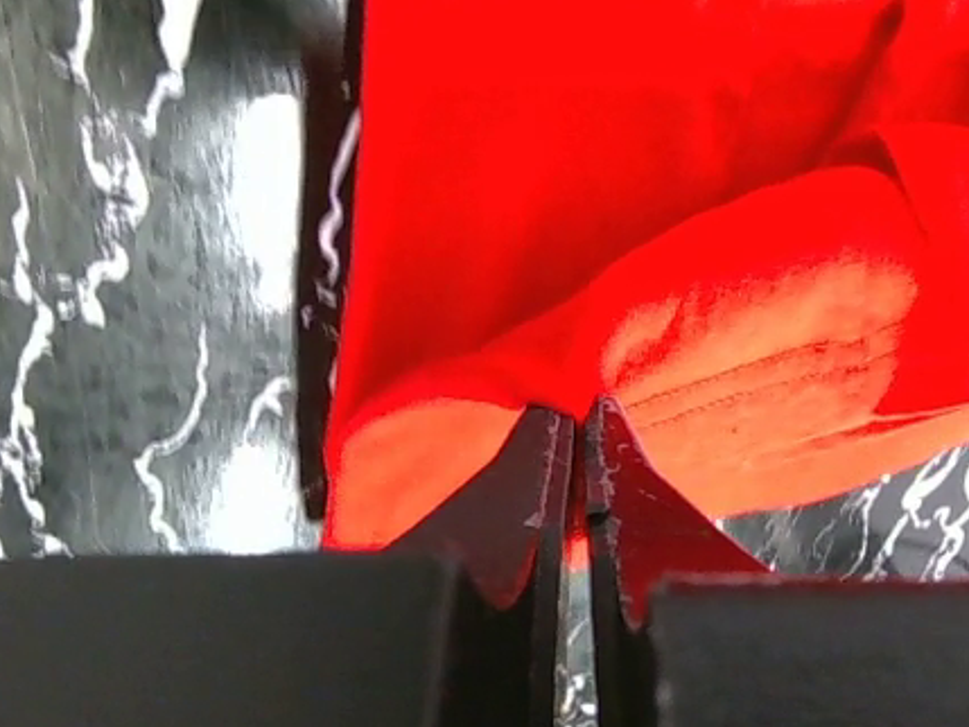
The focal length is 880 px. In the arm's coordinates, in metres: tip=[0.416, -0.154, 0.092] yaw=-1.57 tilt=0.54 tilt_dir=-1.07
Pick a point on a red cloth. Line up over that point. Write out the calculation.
Red cloth: pixel (748, 30)
Going straight down, the gripper lands at: (440, 215)
Gap right in the picture: about 0.082 m
Gap up in the picture: about 0.031 m
Picture right, in the arm's axes = (cos(yaw), sin(yaw)) = (cos(-1.57), sin(-1.57)) = (0.001, -1.000)
Picture up, in the arm's axes = (-sin(yaw), cos(yaw)) = (1.000, 0.001)
Move = gap right * picture right + gap up * picture up = 0.082 * (0.001, -1.000) + 0.031 * (1.000, 0.001) = (0.031, -0.082) m
Goal = tip + move = (0.416, -0.154) + (0.031, -0.082) = (0.447, -0.236) m
Length of the move = sqrt(0.031^2 + (-0.082)^2) = 0.088 m
Lined up before moving (within 0.02 m)? 0.088 >= 0.02, so no
